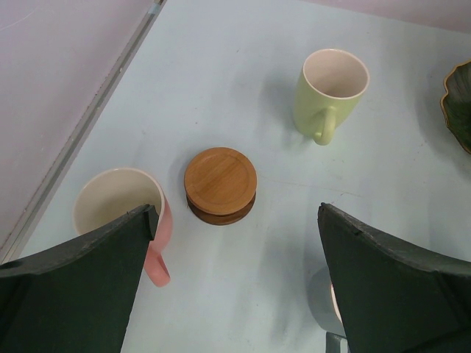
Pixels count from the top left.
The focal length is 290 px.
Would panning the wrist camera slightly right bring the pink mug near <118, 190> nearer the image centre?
no
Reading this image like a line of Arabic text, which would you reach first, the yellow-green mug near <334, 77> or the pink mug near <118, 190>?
the yellow-green mug
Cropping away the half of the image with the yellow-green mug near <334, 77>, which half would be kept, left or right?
left
